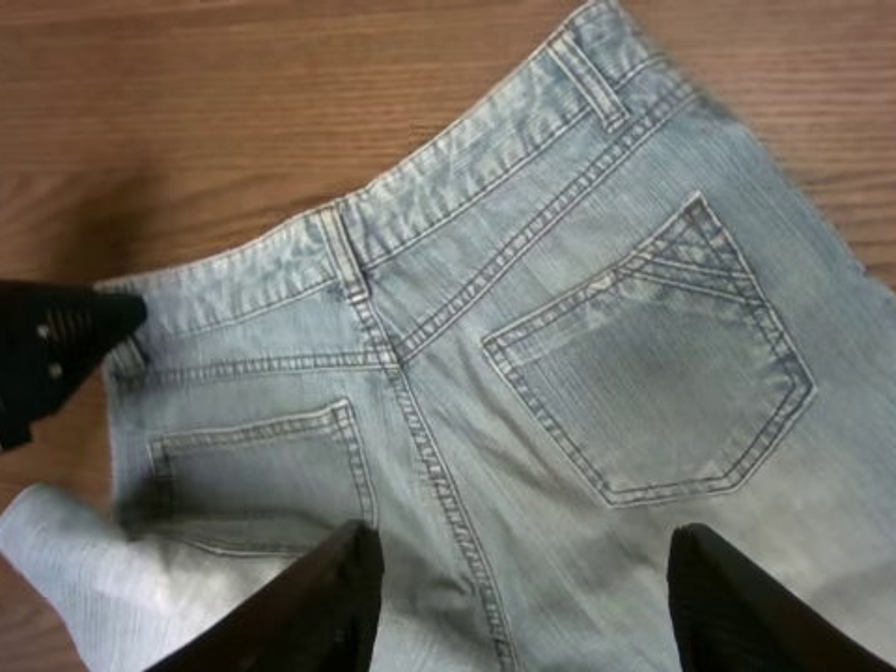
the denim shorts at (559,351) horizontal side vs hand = right
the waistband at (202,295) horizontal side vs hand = left
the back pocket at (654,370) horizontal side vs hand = right
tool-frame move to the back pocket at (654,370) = right by 6.4 cm, down by 7.2 cm and forward by 19.8 cm
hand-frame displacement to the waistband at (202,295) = left by 19.1 cm, down by 5.7 cm and forward by 26.1 cm
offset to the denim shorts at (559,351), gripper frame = right by 1.7 cm, down by 6.8 cm and forward by 21.0 cm
